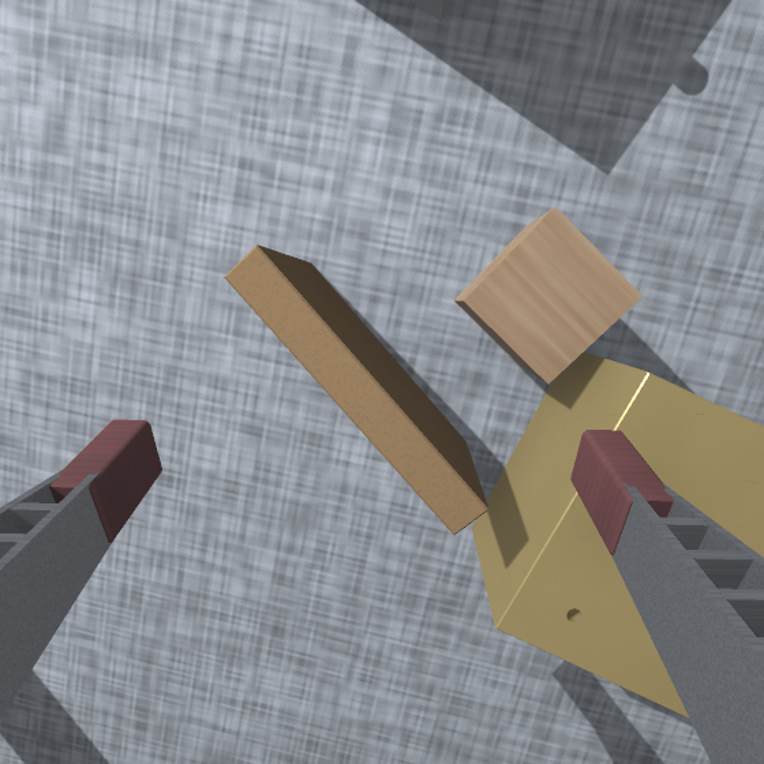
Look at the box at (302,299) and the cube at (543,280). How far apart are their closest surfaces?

1.7 inches.

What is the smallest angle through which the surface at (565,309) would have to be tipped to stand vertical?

90 deg.

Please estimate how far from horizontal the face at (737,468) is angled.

0 deg.

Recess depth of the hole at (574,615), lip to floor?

0.2 inches.

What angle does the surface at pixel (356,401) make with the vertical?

90 deg.

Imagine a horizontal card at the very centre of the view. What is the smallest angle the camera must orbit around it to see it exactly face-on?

11 deg.

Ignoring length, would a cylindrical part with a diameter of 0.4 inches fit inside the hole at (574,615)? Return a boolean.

False

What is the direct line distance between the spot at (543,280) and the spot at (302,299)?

3.7 inches.

